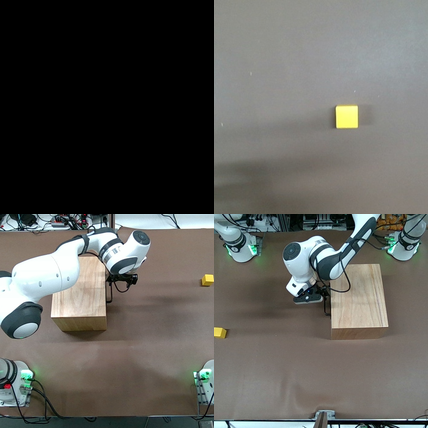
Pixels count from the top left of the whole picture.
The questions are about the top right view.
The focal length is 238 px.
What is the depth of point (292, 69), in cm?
56.5
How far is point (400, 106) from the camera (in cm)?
57.5
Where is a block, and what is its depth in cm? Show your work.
Location: (346, 117)
Edge pixels: (334, 116), (359, 116)
Span in the image = 359 - 334 = 25 px
Physical span ≈ 5.5 cm
Distance from the camera = focal length * physical span / span in the image = 238 * 5.5 / 25 = 52.4 cm
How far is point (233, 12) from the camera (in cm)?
54.2
